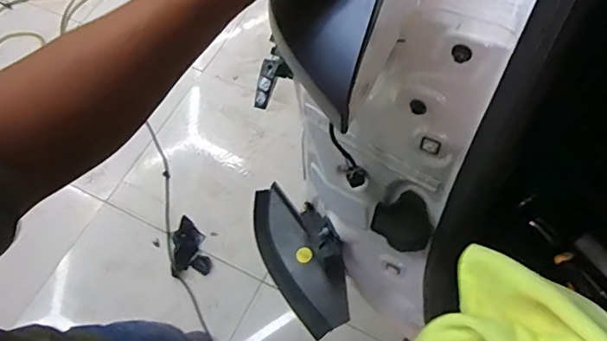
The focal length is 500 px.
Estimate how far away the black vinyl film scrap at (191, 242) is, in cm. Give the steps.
Edges: (183, 214), (183, 271)
Physical span: about 17.8 cm
Span in the image = 271 - 214 = 57 px
Distance = focal length * physical span / span in the image = 500 * 17.8 / 57 = 156.1 cm
